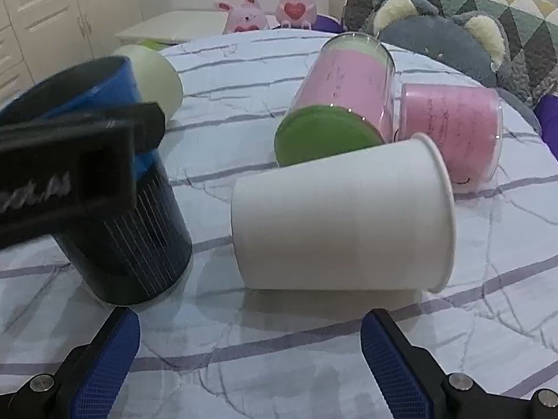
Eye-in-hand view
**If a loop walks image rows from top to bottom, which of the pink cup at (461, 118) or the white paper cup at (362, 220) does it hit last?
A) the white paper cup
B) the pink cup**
A

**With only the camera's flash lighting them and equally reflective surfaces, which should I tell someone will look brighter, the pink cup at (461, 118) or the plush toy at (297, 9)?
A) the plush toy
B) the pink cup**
B

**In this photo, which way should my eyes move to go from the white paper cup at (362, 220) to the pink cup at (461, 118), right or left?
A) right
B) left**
A

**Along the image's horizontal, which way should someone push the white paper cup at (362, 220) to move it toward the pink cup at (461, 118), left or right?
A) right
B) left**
A

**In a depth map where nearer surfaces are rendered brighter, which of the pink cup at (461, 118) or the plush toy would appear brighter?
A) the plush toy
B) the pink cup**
B

